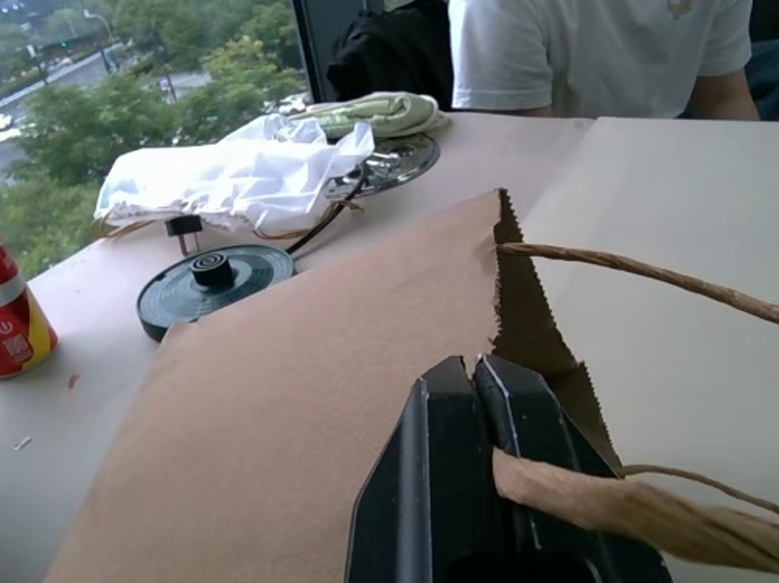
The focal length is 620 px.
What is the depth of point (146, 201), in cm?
57.9
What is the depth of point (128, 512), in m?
0.16
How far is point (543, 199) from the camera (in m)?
0.52
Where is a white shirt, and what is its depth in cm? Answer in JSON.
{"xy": [594, 41], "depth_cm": 83.8}
